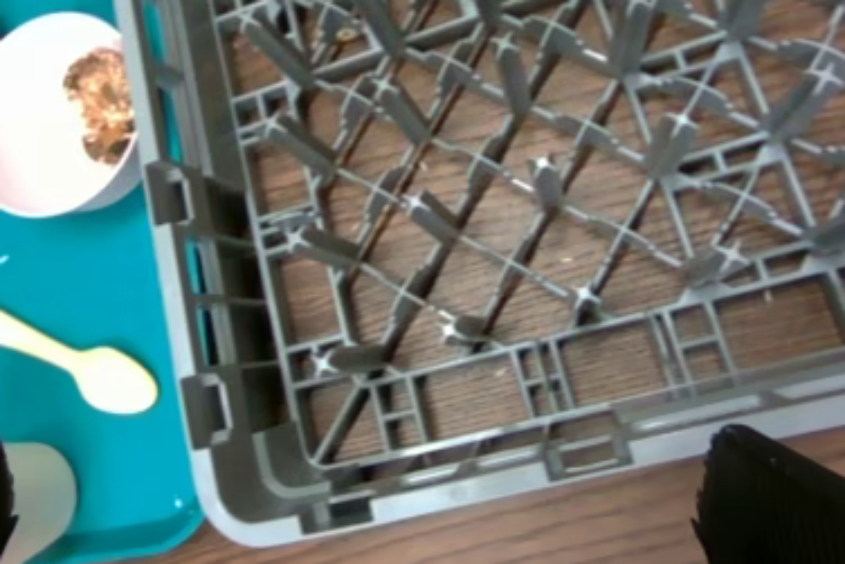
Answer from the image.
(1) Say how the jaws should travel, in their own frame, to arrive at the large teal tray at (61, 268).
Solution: Left by 18.1 cm, down by 15.5 cm, forward by 31.4 cm
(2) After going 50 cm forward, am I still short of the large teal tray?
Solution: No
